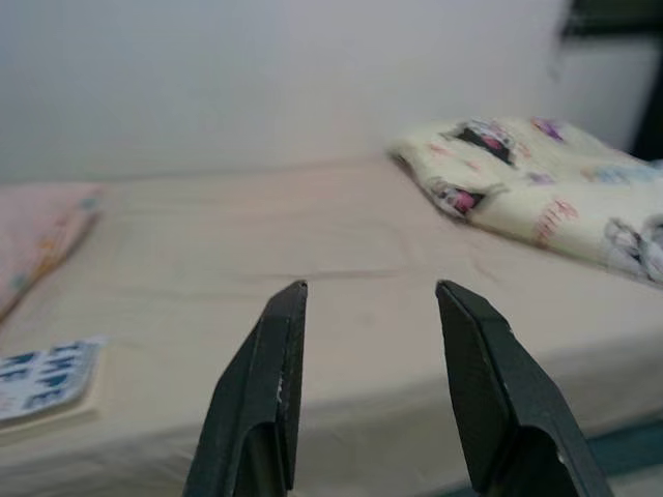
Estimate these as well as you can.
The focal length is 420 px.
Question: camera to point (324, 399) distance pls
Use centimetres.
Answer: 54.1 cm

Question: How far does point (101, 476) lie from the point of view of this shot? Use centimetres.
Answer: 49.7 cm

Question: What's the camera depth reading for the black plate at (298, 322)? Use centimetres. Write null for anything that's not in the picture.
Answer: null

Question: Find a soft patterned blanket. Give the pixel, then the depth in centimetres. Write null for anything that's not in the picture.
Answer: (529, 185), 85.2 cm

